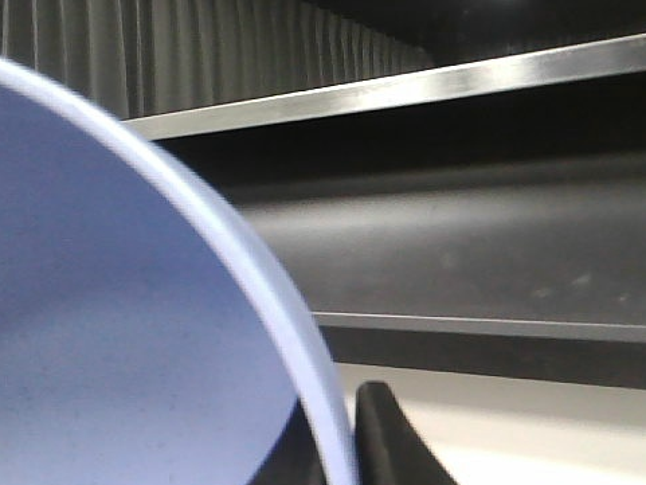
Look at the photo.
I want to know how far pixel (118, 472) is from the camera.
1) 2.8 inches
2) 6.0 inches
2)
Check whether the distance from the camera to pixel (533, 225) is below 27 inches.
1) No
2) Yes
2)
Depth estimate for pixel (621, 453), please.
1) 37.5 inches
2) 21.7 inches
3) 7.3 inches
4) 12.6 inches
4)
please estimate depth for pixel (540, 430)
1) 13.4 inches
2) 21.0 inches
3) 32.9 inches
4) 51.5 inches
1)
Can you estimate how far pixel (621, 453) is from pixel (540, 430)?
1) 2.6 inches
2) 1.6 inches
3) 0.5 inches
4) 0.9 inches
2)
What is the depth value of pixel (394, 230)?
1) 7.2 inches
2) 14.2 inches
2)
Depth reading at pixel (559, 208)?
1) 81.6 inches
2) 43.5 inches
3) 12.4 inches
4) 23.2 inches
3)
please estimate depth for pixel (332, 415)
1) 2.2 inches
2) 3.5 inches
2)
